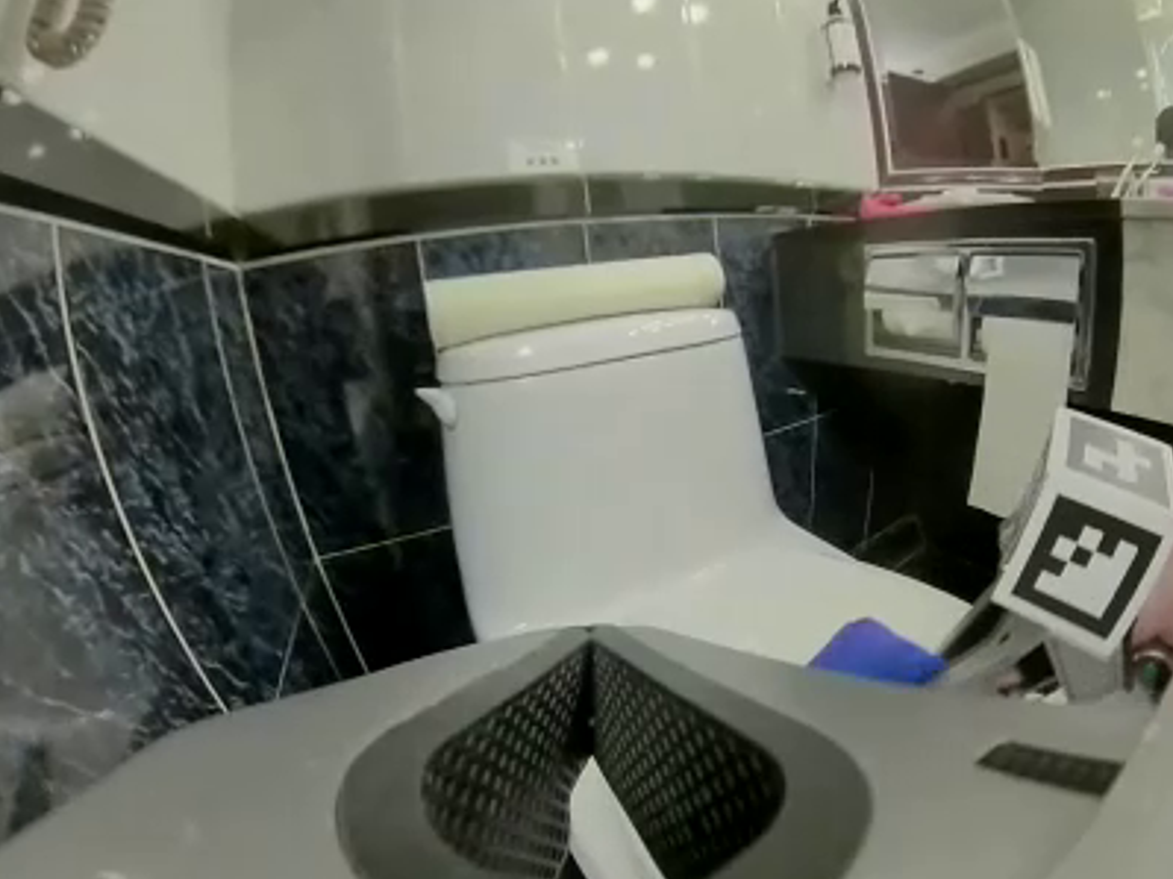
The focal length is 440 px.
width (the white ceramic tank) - 37.8 centimeters
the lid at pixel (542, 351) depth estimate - 42.9 centimeters
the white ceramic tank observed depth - 45.4 centimeters
